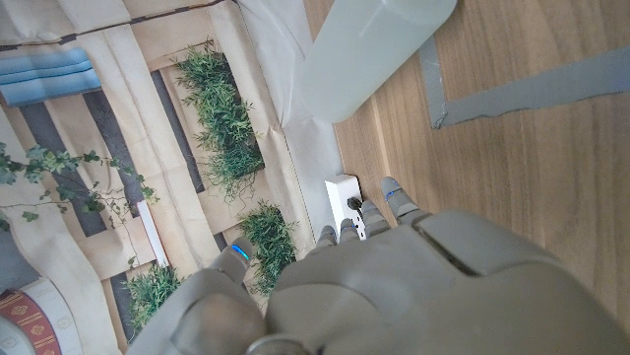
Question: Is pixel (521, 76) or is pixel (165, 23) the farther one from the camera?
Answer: pixel (165, 23)

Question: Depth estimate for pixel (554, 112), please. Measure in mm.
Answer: 125 mm

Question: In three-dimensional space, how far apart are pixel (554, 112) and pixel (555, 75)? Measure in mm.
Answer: 19 mm

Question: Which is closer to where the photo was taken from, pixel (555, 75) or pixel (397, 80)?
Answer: pixel (555, 75)

